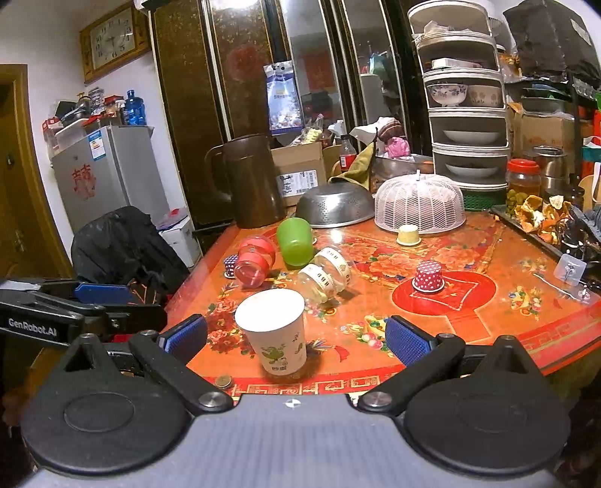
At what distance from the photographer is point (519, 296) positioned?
29.9 centimetres

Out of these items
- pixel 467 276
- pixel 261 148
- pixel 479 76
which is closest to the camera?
pixel 467 276

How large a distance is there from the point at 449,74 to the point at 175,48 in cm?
125.7

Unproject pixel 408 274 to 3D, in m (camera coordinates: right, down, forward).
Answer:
(0.178, 0.039, 0.416)

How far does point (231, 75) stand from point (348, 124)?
24.23 inches

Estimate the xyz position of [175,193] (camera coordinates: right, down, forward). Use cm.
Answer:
(-85.1, -40.0, 182.0)

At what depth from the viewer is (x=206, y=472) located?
0.035 m

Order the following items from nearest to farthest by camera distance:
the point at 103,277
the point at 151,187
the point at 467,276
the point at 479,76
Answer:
the point at 467,276 < the point at 479,76 < the point at 103,277 < the point at 151,187

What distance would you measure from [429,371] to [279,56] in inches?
54.87

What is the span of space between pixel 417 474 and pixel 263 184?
75.1 centimetres

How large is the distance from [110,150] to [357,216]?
4.338 ft

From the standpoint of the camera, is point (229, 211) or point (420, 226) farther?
point (229, 211)

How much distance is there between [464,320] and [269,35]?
1374 millimetres

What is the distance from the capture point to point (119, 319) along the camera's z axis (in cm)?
12.9

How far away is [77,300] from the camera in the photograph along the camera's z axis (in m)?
0.184

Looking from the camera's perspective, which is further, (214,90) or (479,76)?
(214,90)

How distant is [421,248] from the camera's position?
487mm

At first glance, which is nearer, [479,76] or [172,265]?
[479,76]

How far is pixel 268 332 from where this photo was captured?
241 mm

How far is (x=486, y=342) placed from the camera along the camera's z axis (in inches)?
9.98

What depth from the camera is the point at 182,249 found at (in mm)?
1349

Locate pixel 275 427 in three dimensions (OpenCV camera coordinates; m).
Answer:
(-0.004, 0.036, 0.048)

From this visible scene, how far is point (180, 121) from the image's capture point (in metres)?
1.202
